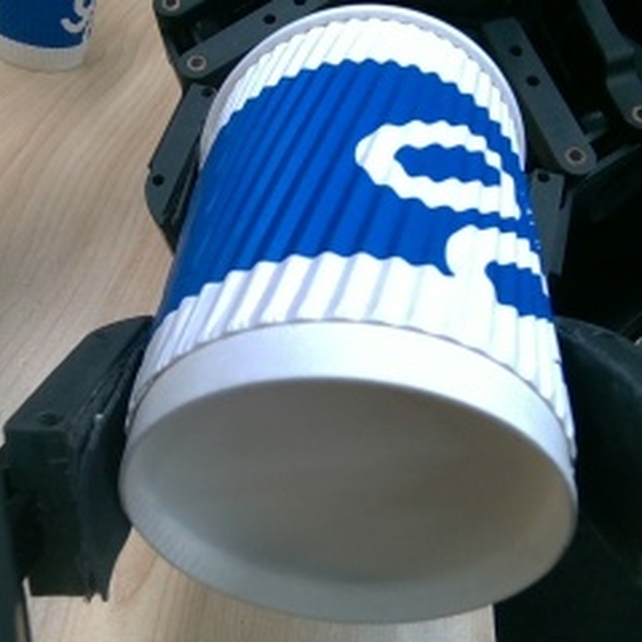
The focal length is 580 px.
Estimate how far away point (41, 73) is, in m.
0.346
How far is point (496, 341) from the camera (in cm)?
6.1
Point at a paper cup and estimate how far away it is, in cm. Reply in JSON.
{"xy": [349, 485], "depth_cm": 6.7}
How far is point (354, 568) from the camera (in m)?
0.078
